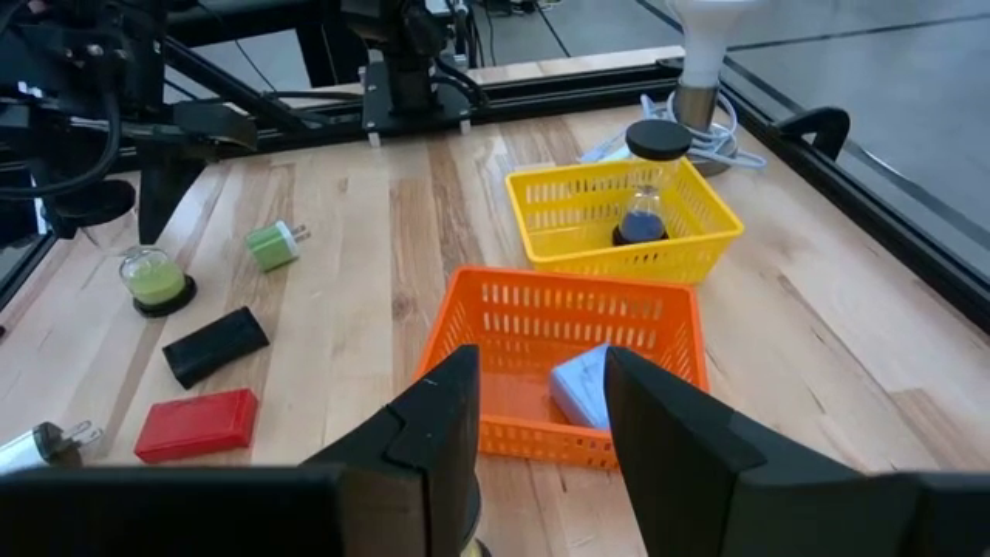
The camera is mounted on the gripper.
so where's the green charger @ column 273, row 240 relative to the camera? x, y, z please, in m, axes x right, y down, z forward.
(-0.186, -0.035, 0.420)
